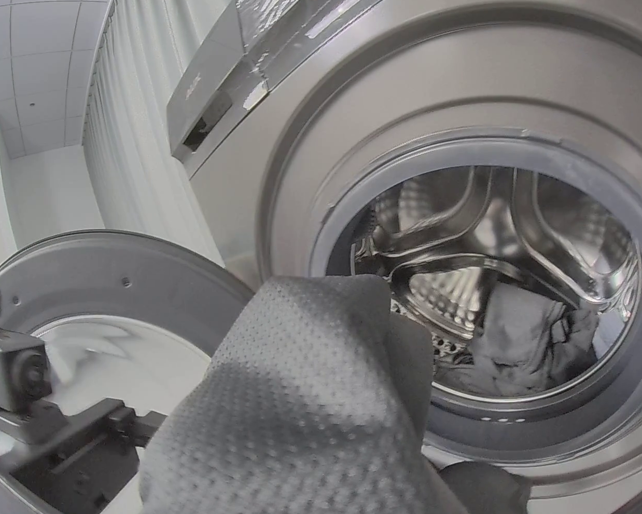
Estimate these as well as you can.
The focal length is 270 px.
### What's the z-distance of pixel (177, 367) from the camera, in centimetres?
Roughly 25.4 centimetres.

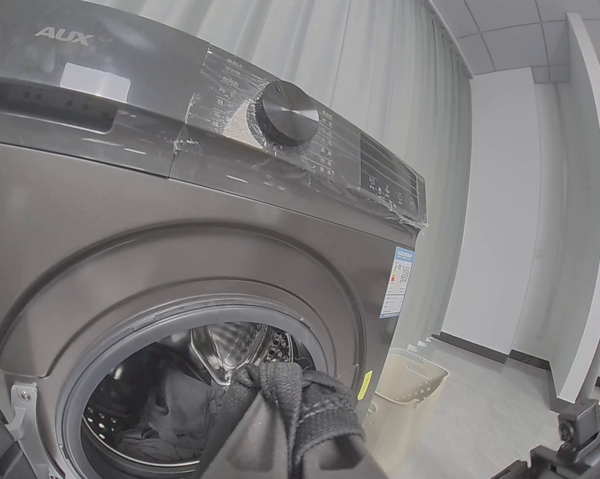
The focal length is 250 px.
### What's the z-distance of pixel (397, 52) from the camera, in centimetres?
Roughly 122.7 centimetres.

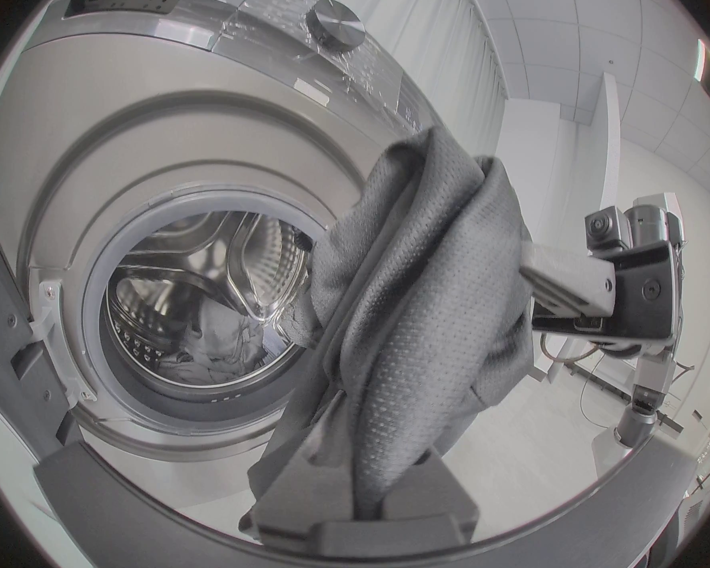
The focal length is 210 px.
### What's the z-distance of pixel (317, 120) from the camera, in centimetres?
Roughly 15.6 centimetres.

